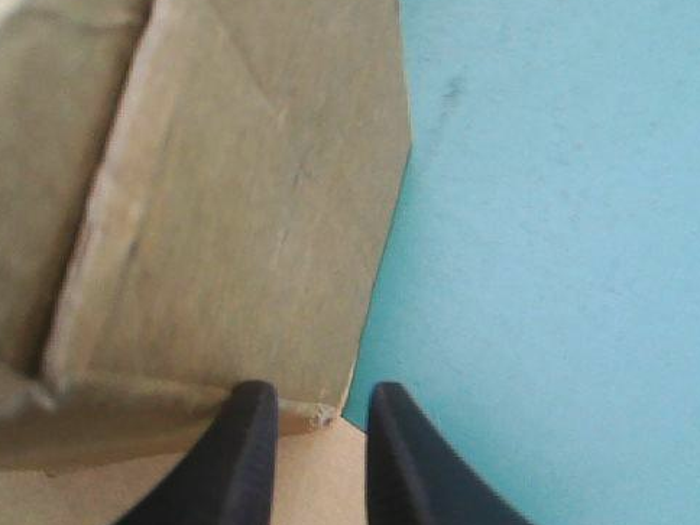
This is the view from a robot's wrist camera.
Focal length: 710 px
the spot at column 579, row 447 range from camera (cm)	23.1
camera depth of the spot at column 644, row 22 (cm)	26.1
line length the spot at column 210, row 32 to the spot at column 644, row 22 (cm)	22.1
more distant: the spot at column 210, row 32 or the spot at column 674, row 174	spot at column 674, row 174
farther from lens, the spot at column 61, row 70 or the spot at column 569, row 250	spot at column 569, row 250
